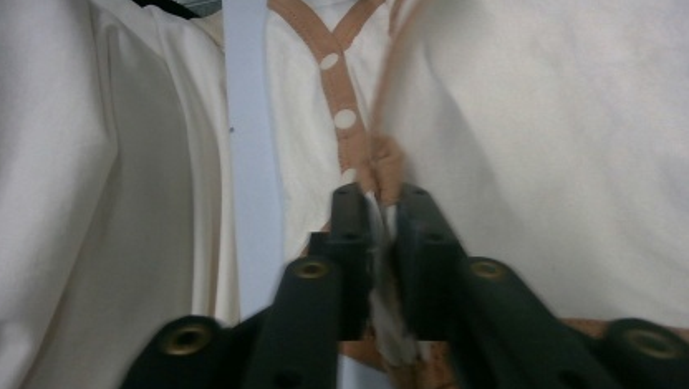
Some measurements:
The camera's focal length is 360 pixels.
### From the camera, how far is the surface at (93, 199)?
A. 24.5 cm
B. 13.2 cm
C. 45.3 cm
B

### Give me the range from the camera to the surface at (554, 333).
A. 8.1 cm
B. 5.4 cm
B

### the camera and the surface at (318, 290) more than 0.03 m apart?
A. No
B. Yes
B

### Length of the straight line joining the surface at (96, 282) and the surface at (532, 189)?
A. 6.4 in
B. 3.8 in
A

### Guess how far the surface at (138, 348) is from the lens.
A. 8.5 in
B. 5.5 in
B

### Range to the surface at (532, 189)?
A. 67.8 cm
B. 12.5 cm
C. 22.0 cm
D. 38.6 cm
B

